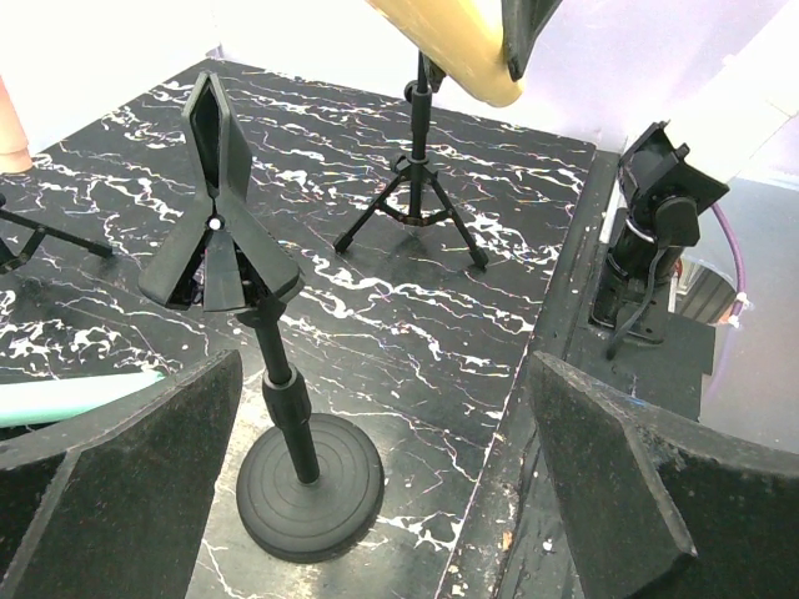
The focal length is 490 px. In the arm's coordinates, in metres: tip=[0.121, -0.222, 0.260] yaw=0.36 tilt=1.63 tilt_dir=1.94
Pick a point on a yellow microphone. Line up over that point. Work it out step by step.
Yellow microphone: pixel (451, 31)
Where the gripper would land: (378, 578)
Offset right in the image ≈ 0.022 m
Offset up in the image ≈ 0.113 m
Image right, in the arm's axes = (cos(yaw), sin(yaw)) = (cos(0.36), sin(0.36)) = (0.936, 0.352)
Image up, in the arm's axes = (-sin(yaw), cos(yaw)) = (-0.352, 0.936)
Move = offset right × image right + offset up × image up = 0.022 × (0.936, 0.352) + 0.113 × (-0.352, 0.936) = (-0.019, 0.114) m
Target = tip + move = (0.121, -0.222) + (-0.019, 0.114) = (0.102, -0.108) m
Length of the move = √((-0.019)² + 0.114²) = 0.116 m
Lined up already (within 0.02 m)? 0.116 ≥ 0.02, so no
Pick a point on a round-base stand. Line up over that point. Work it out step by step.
Round-base stand: pixel (301, 523)
Where the gripper would land: (378, 578)
Offset right in the image ≈ -0.055 m
Offset up in the image ≈ 0.031 m
Image right, in the arm's axes = (cos(yaw), sin(yaw)) = (cos(0.36), sin(0.36)) = (0.936, 0.352)
Image up, in the arm's axes = (-sin(yaw), cos(yaw)) = (-0.352, 0.936)
Move = offset right × image right + offset up × image up = -0.055 × (0.936, 0.352) + 0.031 × (-0.352, 0.936) = (-0.062, 0.010) m
Target = tip + move = (0.121, -0.222) + (-0.062, 0.010) = (0.059, -0.212) m
Length of the move = √((-0.062)² + 0.010²) = 0.063 m
Lined up already (within 0.02 m)? 0.063 ≥ 0.02, so no
